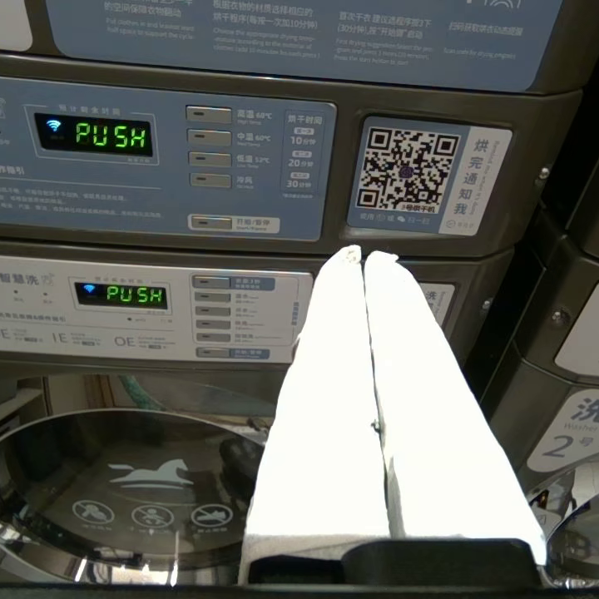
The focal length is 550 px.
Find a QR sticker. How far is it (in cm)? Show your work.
Location: (409, 156)
Opposite edges: (363, 165), (449, 176)
Size in the image = √((449 - 363)² + (176 - 165)²) = 87 px
Physical size ≈ 6.2 cm
Depth = focal length · physical size / size in the image = 550 · 6.2 / 87 = 39.2 cm
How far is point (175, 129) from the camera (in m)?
0.340
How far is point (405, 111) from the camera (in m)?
0.349
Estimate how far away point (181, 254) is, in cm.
40.8
